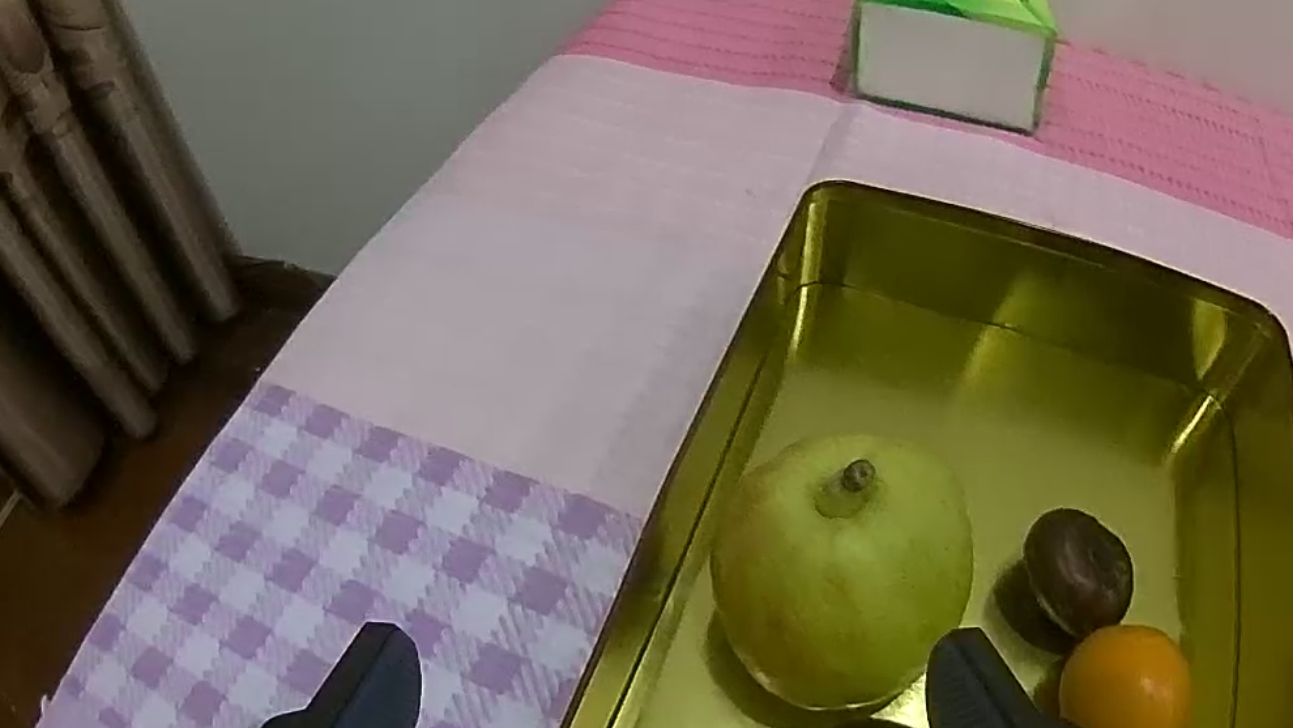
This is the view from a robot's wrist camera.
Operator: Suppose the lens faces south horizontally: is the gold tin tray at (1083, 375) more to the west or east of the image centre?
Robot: west
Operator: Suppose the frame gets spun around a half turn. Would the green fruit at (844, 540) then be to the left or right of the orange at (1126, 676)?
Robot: right
